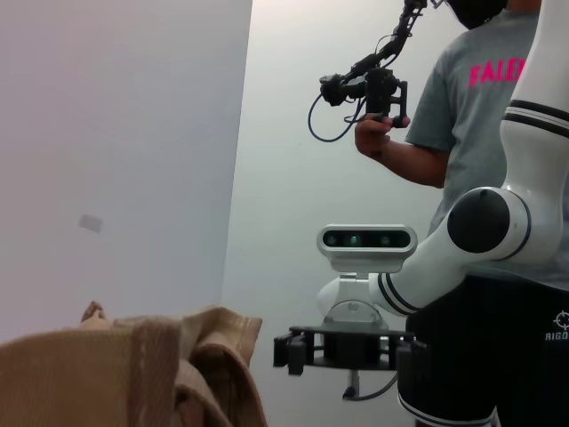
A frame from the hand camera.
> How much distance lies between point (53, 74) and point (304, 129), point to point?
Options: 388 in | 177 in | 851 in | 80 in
80 in
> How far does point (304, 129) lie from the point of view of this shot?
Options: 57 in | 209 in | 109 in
109 in
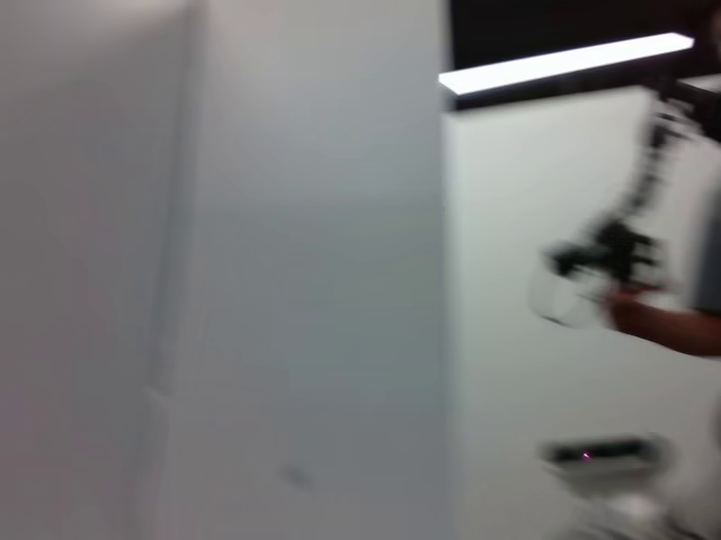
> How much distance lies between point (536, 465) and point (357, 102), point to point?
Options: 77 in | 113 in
77 in
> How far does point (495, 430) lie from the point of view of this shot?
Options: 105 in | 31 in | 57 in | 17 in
105 in
